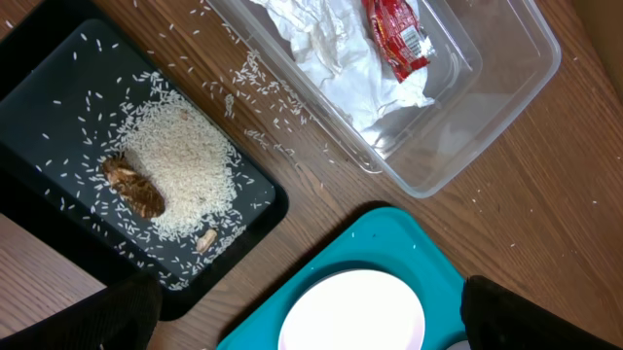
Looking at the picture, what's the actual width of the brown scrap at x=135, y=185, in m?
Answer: 0.028 m
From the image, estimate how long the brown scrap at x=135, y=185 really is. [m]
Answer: 0.074 m
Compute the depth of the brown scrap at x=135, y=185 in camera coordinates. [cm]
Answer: 30.4 cm
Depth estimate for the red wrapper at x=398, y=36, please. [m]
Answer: 0.321 m
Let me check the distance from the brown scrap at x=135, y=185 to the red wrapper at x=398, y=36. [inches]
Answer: 11.8 in
